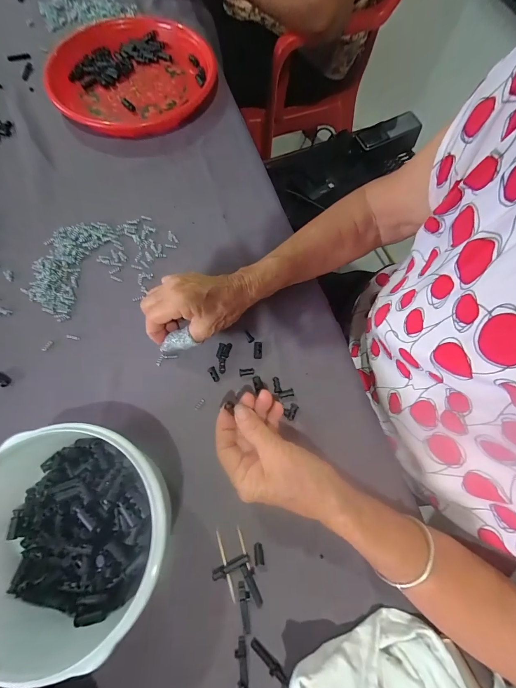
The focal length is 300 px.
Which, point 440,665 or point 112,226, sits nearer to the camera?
point 440,665

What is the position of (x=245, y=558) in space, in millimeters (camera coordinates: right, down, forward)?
(-12, 200, 274)

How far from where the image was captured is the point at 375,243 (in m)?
0.36

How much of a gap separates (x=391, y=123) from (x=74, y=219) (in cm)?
62.7

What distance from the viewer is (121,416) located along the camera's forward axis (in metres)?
0.32

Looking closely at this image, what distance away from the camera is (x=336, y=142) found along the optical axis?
26.00 inches

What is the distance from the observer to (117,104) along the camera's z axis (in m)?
0.47

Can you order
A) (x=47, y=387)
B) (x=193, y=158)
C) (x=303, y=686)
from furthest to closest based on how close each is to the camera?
(x=193, y=158) → (x=47, y=387) → (x=303, y=686)

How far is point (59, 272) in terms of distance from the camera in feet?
1.22

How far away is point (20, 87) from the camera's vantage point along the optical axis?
482mm

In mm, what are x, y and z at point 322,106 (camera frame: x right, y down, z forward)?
(154, -570, 737)

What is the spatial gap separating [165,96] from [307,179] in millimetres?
285

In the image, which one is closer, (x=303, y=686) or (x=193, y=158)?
(x=303, y=686)

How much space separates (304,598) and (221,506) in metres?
0.11

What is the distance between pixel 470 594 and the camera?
0.24 m

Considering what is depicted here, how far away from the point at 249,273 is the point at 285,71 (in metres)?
0.55

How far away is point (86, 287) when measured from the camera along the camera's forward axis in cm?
37.0

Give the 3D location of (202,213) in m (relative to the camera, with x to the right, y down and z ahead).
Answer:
(-0.074, -0.175, 0.411)

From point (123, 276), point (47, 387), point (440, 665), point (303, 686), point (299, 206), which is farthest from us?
point (299, 206)

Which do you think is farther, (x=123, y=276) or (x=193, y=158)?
(x=193, y=158)

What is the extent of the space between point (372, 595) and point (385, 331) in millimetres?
243

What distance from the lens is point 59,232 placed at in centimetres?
39.2

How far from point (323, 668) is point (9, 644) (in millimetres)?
229
